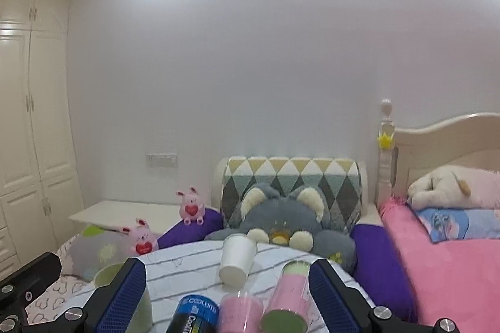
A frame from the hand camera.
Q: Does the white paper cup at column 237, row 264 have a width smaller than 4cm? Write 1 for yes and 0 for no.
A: 0
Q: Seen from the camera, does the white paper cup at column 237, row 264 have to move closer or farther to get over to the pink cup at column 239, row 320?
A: closer
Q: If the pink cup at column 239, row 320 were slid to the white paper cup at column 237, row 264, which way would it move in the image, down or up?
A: up
